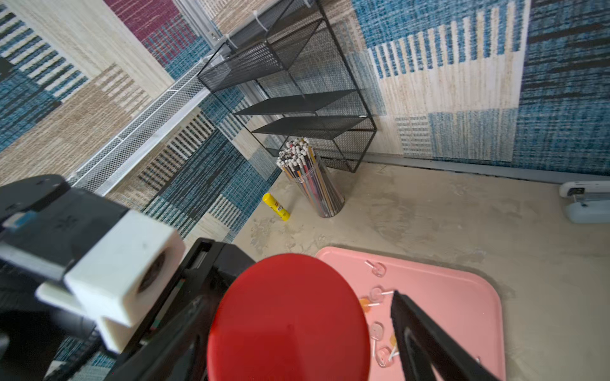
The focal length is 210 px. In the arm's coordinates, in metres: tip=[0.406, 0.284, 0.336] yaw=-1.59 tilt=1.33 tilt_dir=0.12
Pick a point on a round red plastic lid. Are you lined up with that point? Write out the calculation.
Round red plastic lid: pixel (290, 319)
Where the gripper would land if lowered vertically: (302, 310)
Gap right in the image ≈ 0.000 m
Gap up in the image ≈ -0.007 m
Image right, in the arm's axes = (cos(yaw), sin(yaw)) = (cos(-1.59), sin(-1.59)) = (-0.019, -1.000)
Image up, in the arm's axes = (-sin(yaw), cos(yaw)) = (1.000, -0.019)
Move = gap right × image right + gap up × image up = 0.000 × (-0.019, -1.000) + (-0.007) × (1.000, -0.019) = (-0.007, 0.000) m
New position = tip + move = (0.406, 0.284) + (-0.007, 0.000) = (0.399, 0.284) m
Distance to move = √((-0.007)² + 0.000²) = 0.007 m
Lined up (within 0.02 m)? 0.007 < 0.02, so yes
